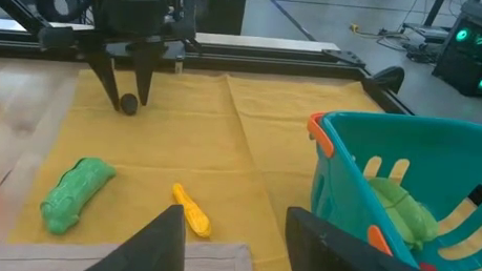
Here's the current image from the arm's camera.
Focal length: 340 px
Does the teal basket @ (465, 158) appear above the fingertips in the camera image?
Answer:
Yes
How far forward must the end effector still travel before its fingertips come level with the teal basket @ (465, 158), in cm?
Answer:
18.2 cm
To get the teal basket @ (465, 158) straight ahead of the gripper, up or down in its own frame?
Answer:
Down
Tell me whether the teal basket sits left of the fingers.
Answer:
No
